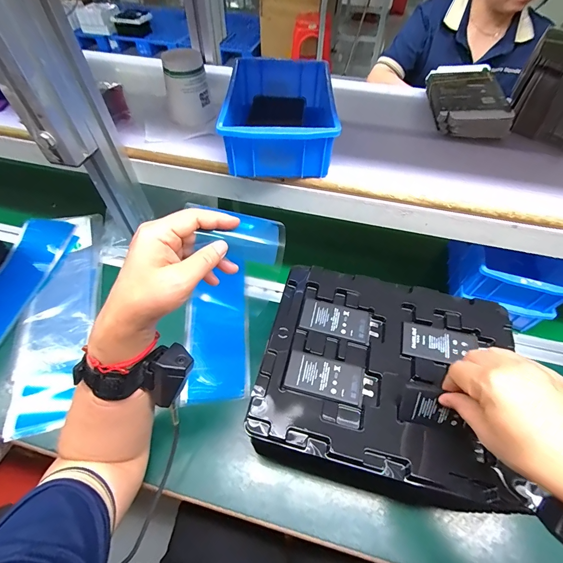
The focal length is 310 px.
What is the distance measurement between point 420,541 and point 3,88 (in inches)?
25.34

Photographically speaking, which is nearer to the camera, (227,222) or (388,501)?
(227,222)

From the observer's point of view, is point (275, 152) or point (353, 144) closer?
point (275, 152)

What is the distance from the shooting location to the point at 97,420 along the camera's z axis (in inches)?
12.08

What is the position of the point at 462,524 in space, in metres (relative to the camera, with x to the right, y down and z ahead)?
(0.212, 0.284, 0.365)

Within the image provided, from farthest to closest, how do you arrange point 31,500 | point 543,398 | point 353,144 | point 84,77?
point 353,144
point 84,77
point 31,500
point 543,398

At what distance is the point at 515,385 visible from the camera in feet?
0.75

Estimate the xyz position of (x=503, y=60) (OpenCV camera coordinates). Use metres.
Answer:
(0.594, -0.592, 0.833)

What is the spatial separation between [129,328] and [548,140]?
56.9cm

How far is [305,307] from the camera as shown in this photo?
15.27 inches

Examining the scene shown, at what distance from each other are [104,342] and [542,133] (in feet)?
1.93

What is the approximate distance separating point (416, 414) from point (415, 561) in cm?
18.6

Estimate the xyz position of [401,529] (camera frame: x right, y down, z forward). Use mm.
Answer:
(140, 289, 364)

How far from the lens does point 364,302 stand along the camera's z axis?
1.296 ft

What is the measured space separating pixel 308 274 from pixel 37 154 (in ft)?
1.45

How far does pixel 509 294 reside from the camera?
1.487 feet

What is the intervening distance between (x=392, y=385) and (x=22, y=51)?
0.47m

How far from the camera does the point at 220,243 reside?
11.32 inches

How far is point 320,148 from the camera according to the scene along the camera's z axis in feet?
1.14

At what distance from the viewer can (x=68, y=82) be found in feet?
1.05

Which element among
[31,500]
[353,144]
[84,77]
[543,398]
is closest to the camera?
[543,398]

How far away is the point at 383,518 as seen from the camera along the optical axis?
367mm
